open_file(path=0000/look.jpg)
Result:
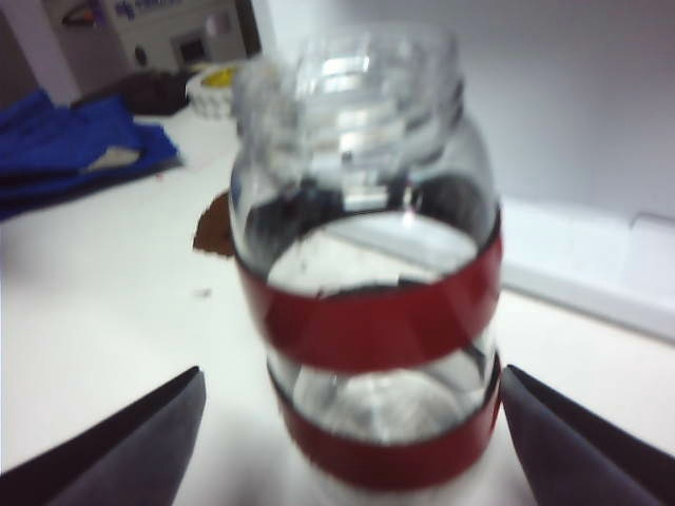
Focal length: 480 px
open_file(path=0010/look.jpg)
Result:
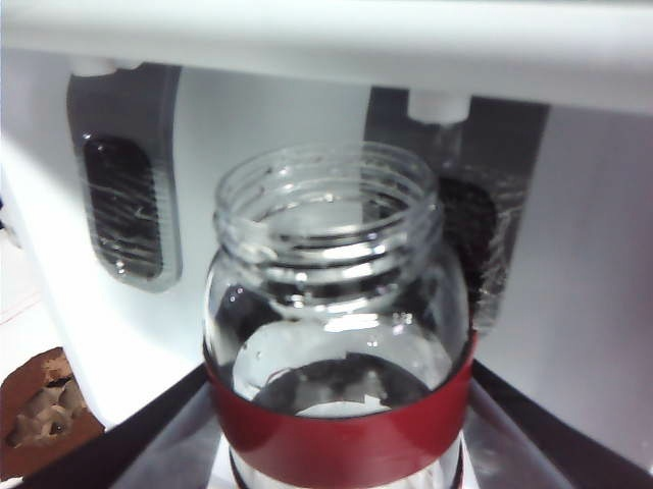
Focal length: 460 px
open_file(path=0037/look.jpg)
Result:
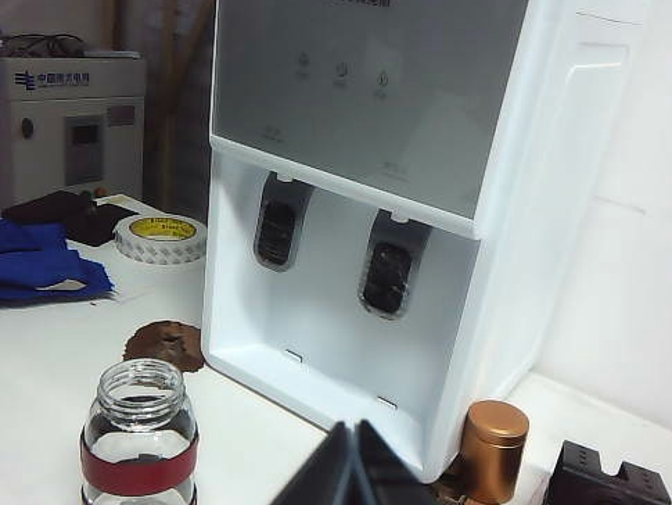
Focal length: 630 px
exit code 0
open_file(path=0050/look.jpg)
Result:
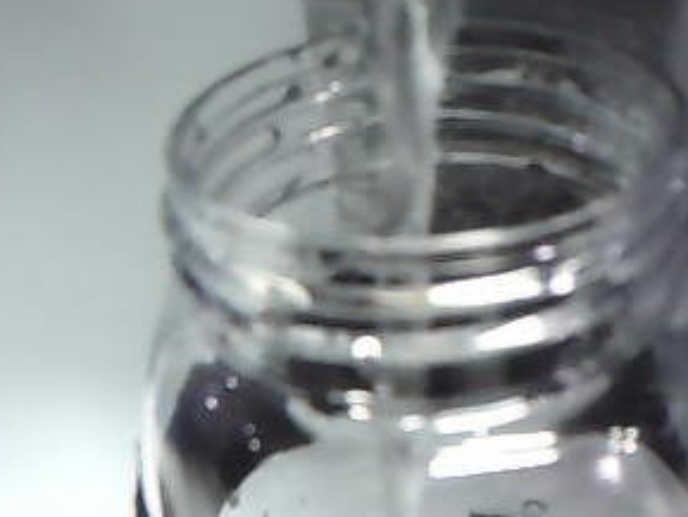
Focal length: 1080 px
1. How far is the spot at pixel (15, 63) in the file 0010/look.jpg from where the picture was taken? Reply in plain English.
16.8 cm from the camera.
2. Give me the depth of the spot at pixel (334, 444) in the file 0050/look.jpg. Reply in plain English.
The camera is 8.4 cm from the spot at pixel (334, 444) in the file 0050/look.jpg.
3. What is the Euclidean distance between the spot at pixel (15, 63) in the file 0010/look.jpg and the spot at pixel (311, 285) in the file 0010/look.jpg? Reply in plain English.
Just about 15.6 cm.
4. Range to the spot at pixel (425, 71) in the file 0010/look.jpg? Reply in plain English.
It's 7.2 cm away.
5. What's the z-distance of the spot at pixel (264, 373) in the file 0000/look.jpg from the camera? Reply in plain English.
The depth is 19.2 cm.
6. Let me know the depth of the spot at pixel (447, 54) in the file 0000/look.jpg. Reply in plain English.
About 19.7 cm.
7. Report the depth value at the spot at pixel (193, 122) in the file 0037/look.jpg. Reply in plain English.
It's about 207.9 cm away.
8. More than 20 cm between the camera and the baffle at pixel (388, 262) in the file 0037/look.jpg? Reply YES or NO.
YES
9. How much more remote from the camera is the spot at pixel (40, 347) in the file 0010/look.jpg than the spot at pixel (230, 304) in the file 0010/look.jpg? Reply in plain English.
It's 22.7 cm farther away.
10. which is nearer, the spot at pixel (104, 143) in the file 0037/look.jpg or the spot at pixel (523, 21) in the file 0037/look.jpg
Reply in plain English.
It's the spot at pixel (523, 21) in the file 0037/look.jpg.
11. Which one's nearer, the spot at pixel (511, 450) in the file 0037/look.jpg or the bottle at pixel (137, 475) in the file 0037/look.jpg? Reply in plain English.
That would be the bottle at pixel (137, 475) in the file 0037/look.jpg.
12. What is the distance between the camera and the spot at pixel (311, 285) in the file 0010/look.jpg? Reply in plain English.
The spot at pixel (311, 285) in the file 0010/look.jpg sits about 8.7 cm away.
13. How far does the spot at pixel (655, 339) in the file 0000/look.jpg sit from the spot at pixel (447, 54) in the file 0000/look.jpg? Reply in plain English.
~13.5 cm
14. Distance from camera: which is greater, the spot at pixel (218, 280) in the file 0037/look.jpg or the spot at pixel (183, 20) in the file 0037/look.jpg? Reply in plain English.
That's the spot at pixel (183, 20) in the file 0037/look.jpg.
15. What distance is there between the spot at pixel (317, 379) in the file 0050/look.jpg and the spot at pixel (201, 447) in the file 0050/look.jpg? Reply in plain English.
approx 1.2 cm
